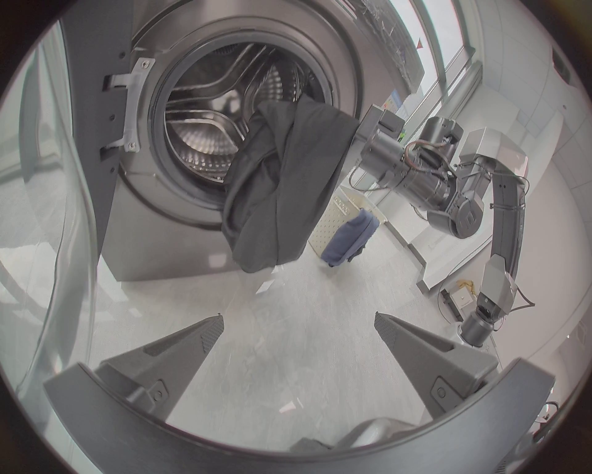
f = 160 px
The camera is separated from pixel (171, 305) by 37.2 cm.
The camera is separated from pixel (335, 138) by 16.9 cm.
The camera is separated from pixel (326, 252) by 77.4 cm.
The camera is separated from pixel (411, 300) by 117.4 cm.
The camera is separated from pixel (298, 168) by 19.1 cm.
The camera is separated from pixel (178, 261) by 37.0 cm.
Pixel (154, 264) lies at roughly 33.2 cm from the camera.
